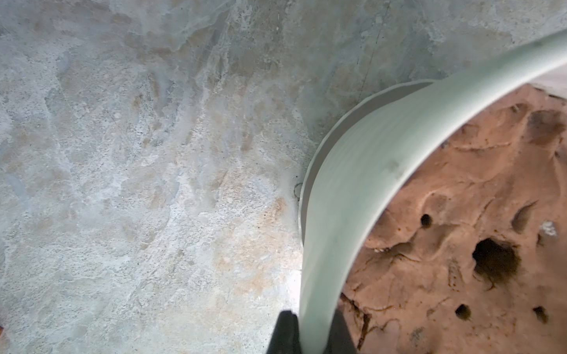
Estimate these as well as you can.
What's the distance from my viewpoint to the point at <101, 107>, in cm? 24.6 centimetres
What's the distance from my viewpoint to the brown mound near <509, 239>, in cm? 10.9 centimetres
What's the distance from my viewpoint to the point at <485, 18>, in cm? 20.3 centimetres
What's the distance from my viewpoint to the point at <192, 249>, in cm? 26.0 centimetres
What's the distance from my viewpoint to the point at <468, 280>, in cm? 11.5 centimetres
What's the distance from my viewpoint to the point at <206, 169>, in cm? 24.6 centimetres
